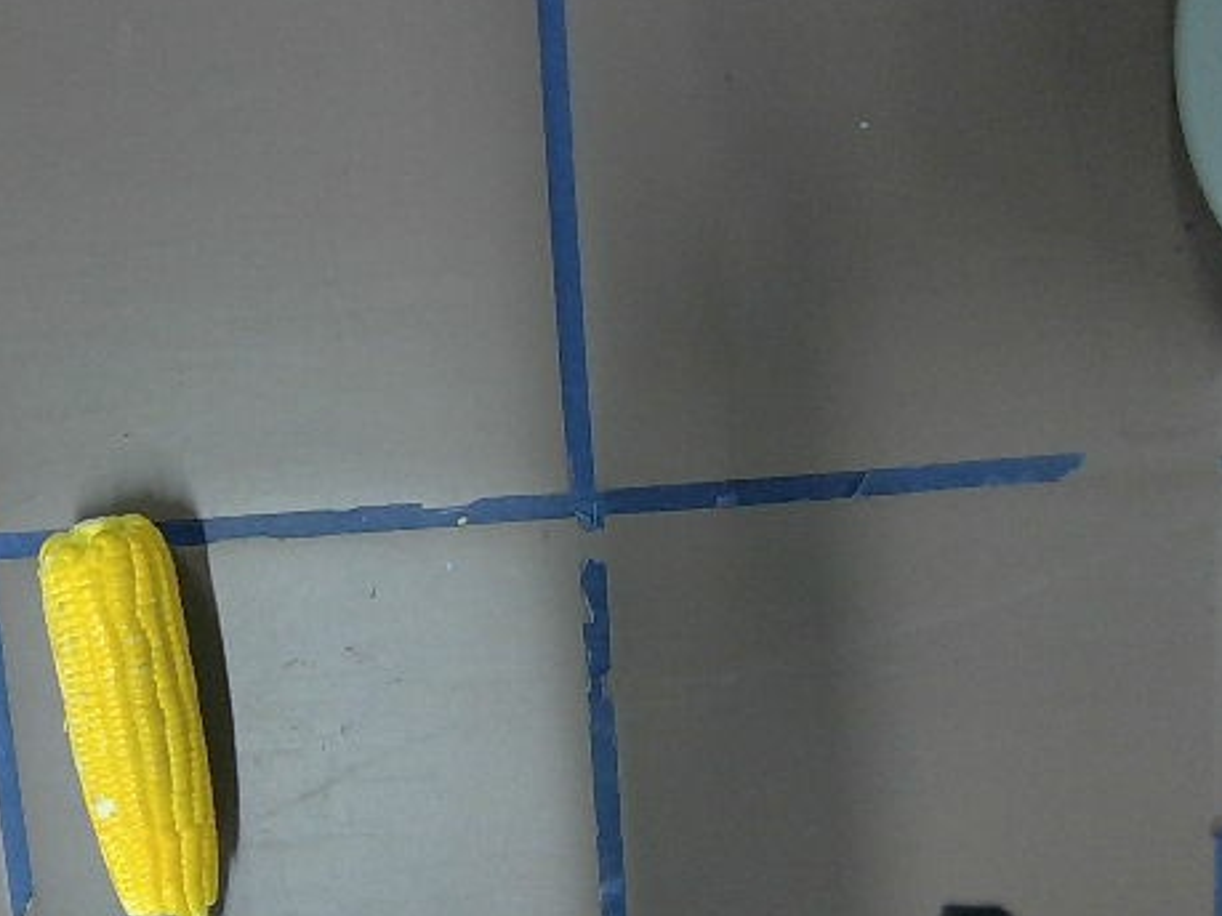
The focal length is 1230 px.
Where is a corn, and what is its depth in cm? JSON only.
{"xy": [107, 573], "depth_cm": 45.0}
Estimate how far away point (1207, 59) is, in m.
0.425
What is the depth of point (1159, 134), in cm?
44.8
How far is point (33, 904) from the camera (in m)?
0.516
